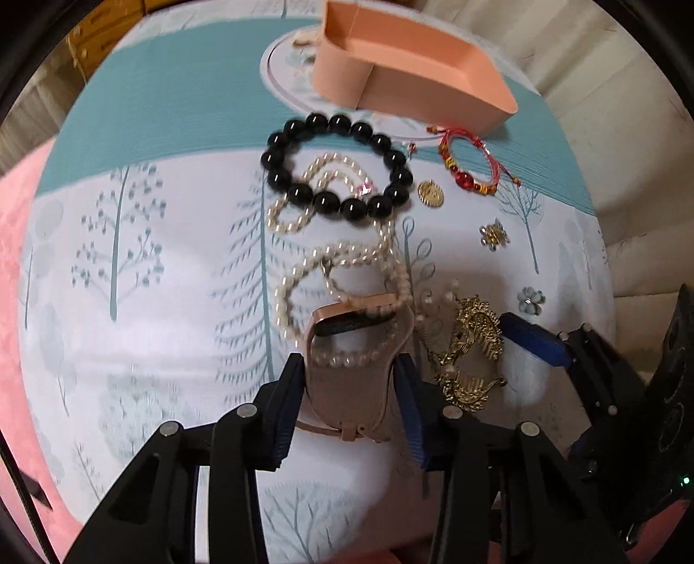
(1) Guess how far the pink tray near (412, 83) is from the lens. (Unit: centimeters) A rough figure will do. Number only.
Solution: 14
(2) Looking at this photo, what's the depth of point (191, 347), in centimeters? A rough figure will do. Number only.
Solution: 12
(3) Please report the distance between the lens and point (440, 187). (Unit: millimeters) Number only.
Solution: 173
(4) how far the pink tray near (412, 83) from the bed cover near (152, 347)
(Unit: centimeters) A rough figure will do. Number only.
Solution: 24
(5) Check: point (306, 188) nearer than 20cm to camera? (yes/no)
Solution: yes
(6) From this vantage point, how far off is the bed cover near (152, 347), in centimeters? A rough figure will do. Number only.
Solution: 12
